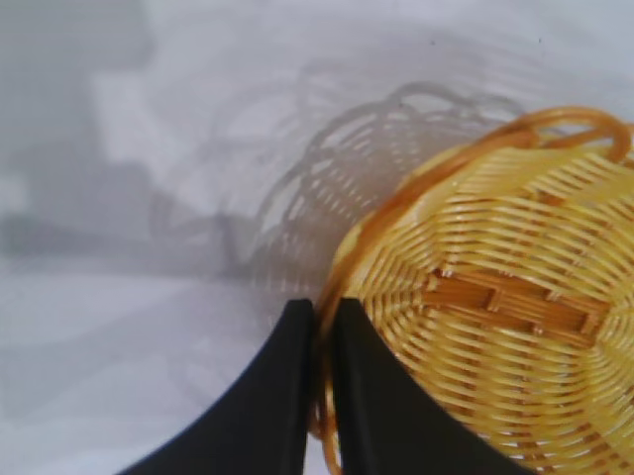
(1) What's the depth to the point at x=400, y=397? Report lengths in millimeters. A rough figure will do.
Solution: roughly 81 millimetres
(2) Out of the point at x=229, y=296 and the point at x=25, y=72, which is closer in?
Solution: the point at x=25, y=72
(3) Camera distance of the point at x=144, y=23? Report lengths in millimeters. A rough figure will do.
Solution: roughly 135 millimetres
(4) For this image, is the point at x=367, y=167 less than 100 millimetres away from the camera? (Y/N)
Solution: N
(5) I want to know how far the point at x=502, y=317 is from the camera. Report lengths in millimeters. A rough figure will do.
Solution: roughly 159 millimetres
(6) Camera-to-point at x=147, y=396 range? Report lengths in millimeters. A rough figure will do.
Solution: roughly 158 millimetres
